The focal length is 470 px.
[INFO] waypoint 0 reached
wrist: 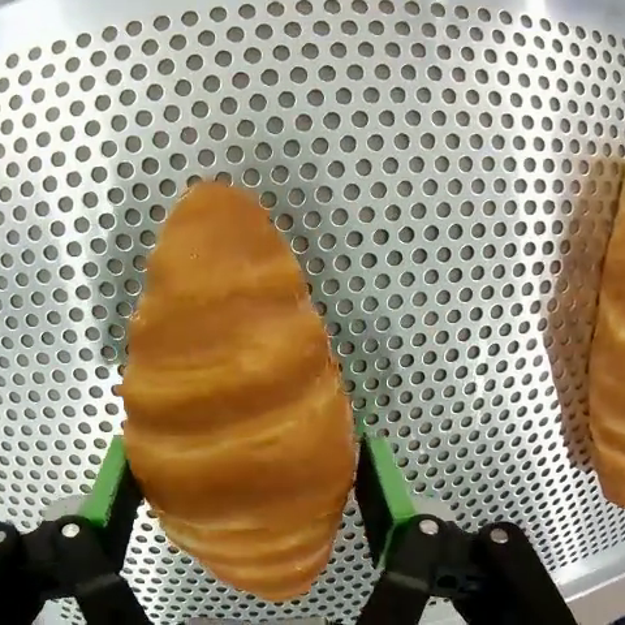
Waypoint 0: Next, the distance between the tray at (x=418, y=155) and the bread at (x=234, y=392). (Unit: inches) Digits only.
3.4

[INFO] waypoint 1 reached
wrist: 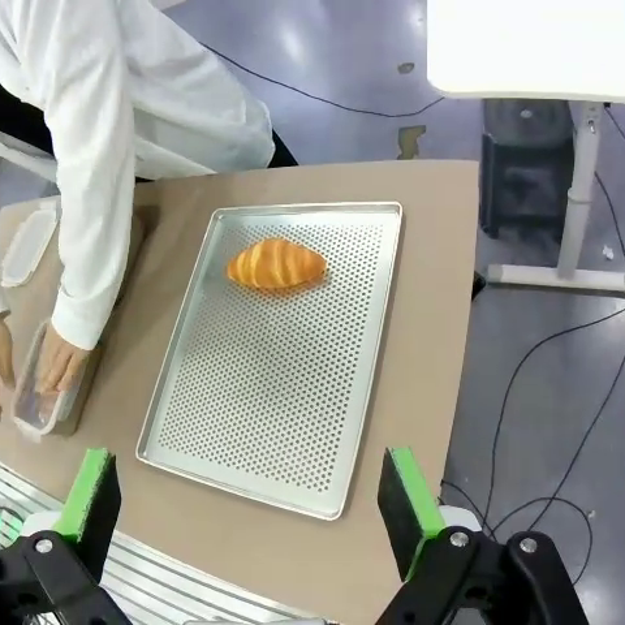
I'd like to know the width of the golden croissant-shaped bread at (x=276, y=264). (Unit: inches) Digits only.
2.8

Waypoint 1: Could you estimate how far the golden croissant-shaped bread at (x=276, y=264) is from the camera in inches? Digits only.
23.9

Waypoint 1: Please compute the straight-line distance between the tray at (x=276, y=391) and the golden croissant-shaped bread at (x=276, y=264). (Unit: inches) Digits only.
6.4

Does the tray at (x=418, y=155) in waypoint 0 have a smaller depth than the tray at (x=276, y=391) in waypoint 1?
yes

